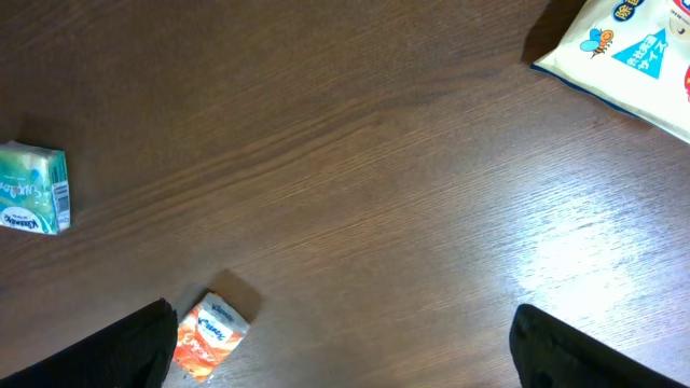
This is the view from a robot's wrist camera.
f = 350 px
<question>From the camera's viewpoint, would 'go right of the orange Kleenex tissue pack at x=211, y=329' be a good hint for finding the green packet at x=35, y=188?
a: yes
b: no</question>
<answer>b</answer>
<question>Which has less clearance from the photo's top edge, the orange Kleenex tissue pack or the green packet at x=35, y=188?
a: the green packet
b: the orange Kleenex tissue pack</question>
<answer>a</answer>
<question>If the arm is centered on the orange Kleenex tissue pack and needs to be centered on the green packet at x=35, y=188, does it move left or right in the camera view?
a: left
b: right</question>
<answer>a</answer>
